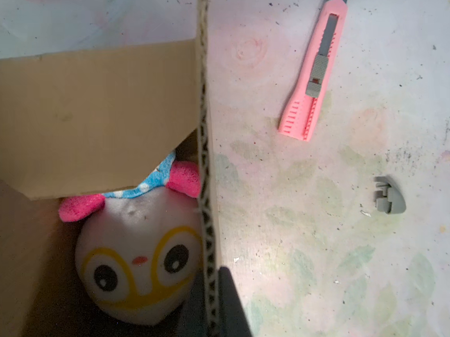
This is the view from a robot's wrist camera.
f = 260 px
gripper tip distance to the pink utility knife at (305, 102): 9.0 inches
the plush toy forward distance from tips along the gripper's pointing direction: 3.5 inches
left or right from the gripper to the plush toy: Left
